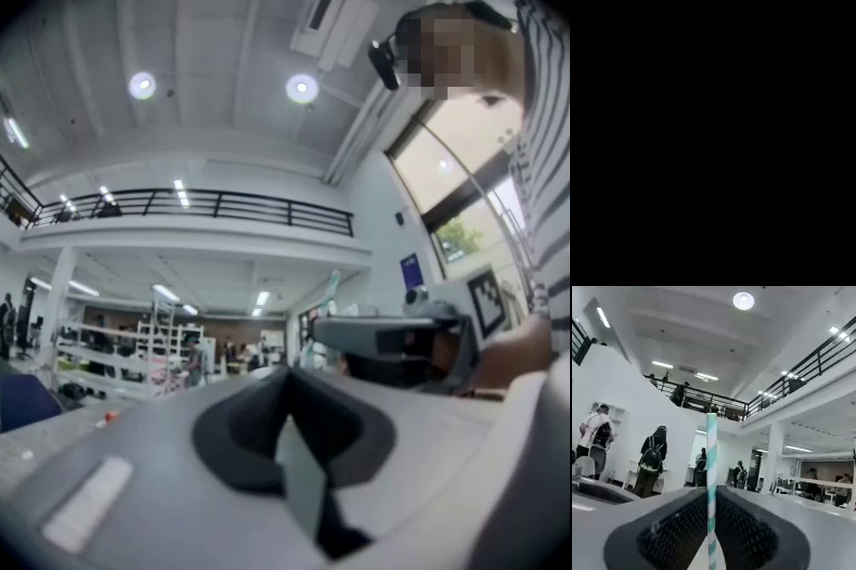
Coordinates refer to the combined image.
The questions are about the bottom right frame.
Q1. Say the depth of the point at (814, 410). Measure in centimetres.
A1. Close to 259.8 cm.

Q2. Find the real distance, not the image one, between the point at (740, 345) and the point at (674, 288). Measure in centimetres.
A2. That's roughly 332.1 cm.

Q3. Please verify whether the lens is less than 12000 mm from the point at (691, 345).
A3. yes

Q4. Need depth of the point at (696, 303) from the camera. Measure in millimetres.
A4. Maybe 4639 mm.

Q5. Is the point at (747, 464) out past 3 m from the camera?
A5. yes

